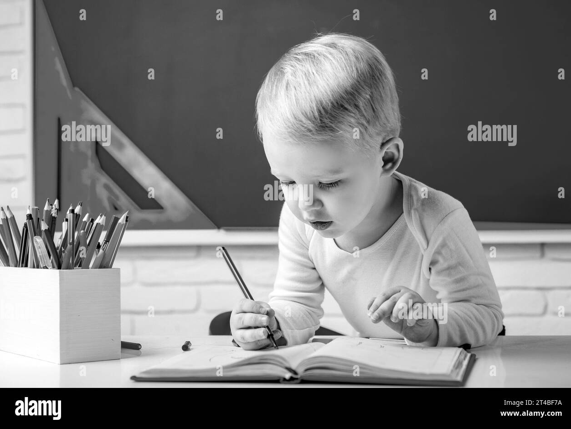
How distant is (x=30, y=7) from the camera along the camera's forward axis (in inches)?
53.8

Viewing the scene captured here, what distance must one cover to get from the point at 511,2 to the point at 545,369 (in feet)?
3.20

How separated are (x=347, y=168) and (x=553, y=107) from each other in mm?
809

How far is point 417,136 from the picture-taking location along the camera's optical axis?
126 cm

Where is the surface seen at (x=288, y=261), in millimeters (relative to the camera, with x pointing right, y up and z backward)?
(4, -72, -884)

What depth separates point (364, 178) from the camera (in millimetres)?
669

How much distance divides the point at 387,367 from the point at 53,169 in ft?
3.60

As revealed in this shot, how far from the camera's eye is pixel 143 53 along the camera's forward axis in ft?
4.41

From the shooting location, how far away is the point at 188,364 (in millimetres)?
516

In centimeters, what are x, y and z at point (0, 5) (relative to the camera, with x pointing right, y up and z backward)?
(-68, 50, -139)

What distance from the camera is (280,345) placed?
0.70 meters

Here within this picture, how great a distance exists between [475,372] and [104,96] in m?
1.10

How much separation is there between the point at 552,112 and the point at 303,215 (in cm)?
82

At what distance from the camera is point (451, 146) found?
4.12 ft

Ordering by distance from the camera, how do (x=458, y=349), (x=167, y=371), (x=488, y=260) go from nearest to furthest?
1. (x=167, y=371)
2. (x=458, y=349)
3. (x=488, y=260)

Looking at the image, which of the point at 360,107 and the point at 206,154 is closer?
the point at 360,107

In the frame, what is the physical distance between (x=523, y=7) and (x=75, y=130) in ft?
3.43

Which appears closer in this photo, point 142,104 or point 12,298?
point 12,298

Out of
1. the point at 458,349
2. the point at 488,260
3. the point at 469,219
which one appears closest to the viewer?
the point at 458,349

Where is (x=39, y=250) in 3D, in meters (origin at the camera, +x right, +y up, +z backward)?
(-0.26, -0.04, -0.60)

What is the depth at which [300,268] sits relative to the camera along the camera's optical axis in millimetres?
878

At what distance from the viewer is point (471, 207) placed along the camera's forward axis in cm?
124

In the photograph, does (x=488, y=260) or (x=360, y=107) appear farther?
(x=488, y=260)
